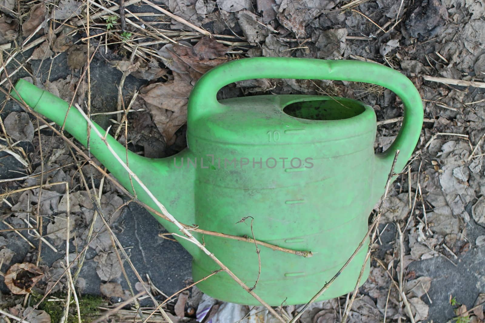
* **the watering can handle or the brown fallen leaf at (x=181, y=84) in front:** watering can handle
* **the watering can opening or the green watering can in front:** green watering can
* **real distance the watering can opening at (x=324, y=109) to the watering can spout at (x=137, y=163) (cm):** 30.3
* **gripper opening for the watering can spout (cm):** 3.7
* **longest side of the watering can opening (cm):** 12.6
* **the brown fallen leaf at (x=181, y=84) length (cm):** 15.8
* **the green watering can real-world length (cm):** 53.8
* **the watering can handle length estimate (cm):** 29.5
